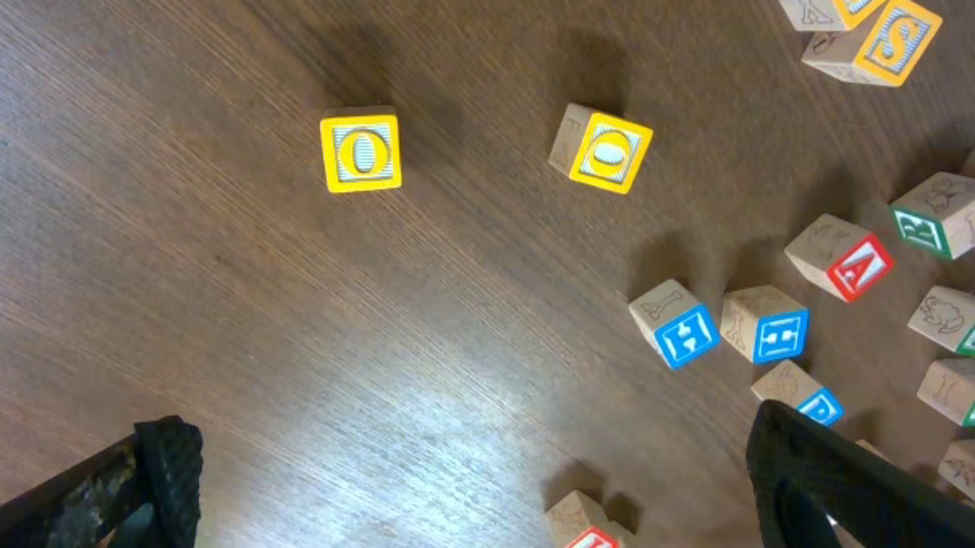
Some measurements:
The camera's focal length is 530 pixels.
The side-to-side move that centers the gripper on the yellow-faced wooden block at (869, 55) is 18 centimeters right.
From the wrist cam's viewpoint, getting the tool on the yellow-faced wooden block at (869, 55) means going up.
The pale square-edged wooden cube at (765, 320) is positioned to the gripper's right.
The gripper's remaining advance to be level with the pale square-edged wooden cube at (765, 320) is 16 centimeters.
The along-axis distance from the fingertips to the yellow-faced wooden block at (869, 55) works out to 17 centimeters.
